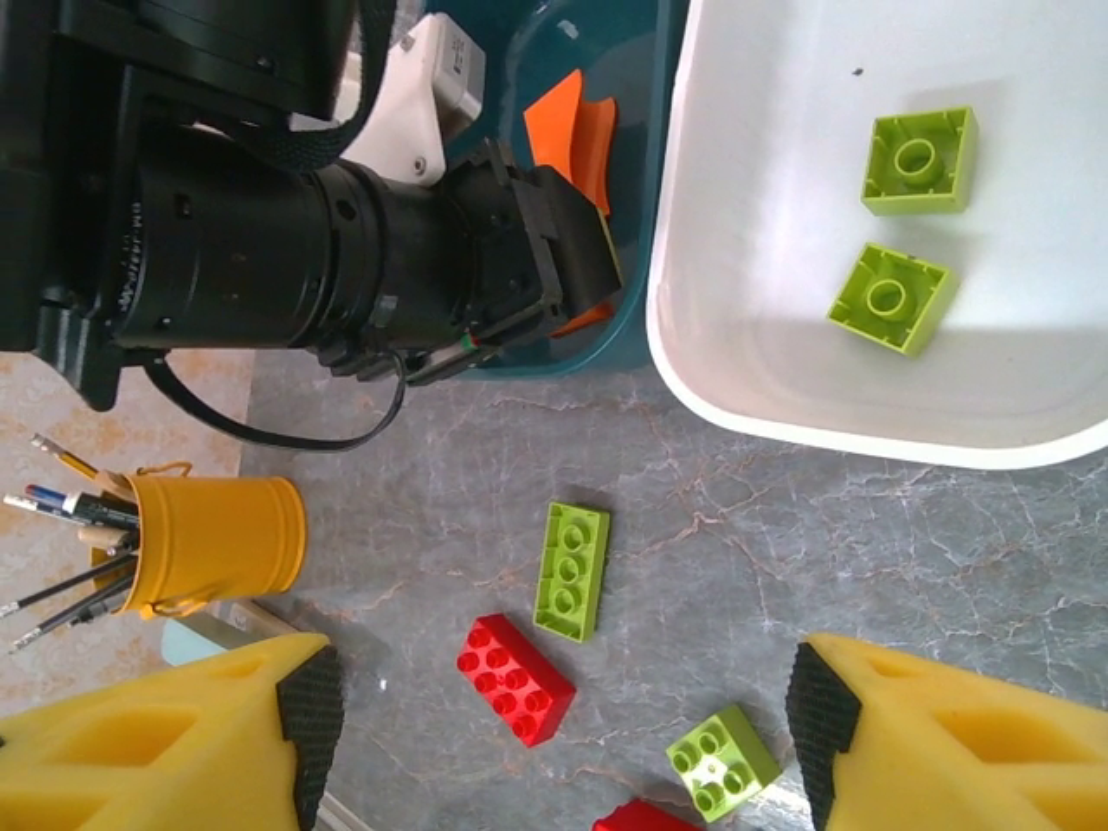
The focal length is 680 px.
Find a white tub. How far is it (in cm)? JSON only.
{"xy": [764, 220], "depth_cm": 29.5}
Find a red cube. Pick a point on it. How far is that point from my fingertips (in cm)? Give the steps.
Where the fingertips would meet: at (563, 664), depth ≈ 9.3 cm
Red cube: at (525, 691), depth ≈ 33.8 cm
Forward = object depth − fingertip depth = 33.8 − 9.3 = 24.5 cm
Right of the fingertips ≈ -1.8 cm
Down from the fingertips ≈ 10.6 cm
Distance = √(forward² + right² + down²) = √(24.5² + (-1.8)² + 10.6²) = 26.8 cm
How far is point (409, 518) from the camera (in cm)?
43.7
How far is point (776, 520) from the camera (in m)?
0.285
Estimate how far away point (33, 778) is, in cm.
5.7
